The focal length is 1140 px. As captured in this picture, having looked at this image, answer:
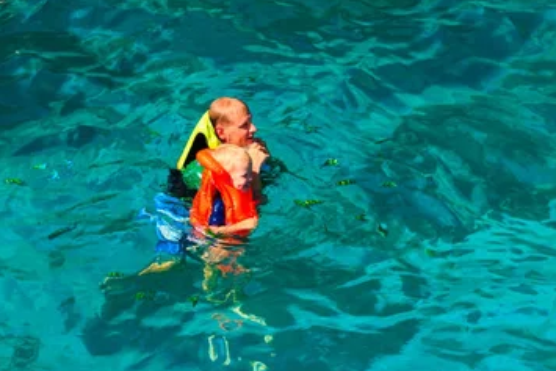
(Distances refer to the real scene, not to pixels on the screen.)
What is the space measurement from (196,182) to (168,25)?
2.46m

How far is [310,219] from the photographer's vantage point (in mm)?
7096

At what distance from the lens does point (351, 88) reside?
8.48m

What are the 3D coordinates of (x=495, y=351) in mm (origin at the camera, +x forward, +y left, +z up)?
(6263, -1177, -897)

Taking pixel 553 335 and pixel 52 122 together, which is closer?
pixel 553 335

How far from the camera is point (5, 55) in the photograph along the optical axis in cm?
871

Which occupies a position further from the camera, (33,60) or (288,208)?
(33,60)

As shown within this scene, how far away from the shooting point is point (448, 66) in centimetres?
881

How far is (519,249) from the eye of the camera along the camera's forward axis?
274 inches

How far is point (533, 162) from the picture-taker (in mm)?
7759

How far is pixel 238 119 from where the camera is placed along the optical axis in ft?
22.3

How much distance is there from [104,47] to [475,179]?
315 cm

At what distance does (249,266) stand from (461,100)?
2.53m

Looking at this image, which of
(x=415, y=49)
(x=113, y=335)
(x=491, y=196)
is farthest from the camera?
(x=415, y=49)

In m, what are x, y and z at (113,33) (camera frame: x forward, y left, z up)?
(9.06, 1.31, 1.21)

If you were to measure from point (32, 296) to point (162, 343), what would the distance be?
34.6 inches

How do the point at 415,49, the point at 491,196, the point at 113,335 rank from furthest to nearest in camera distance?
the point at 415,49 > the point at 491,196 > the point at 113,335

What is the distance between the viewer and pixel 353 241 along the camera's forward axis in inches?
274

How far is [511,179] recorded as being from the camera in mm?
7613

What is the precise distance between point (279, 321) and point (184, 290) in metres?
0.60

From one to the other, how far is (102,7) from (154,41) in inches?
26.1

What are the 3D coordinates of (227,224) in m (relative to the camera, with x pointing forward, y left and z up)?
(6.69, 0.29, -0.23)

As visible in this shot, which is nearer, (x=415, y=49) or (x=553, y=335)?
(x=553, y=335)
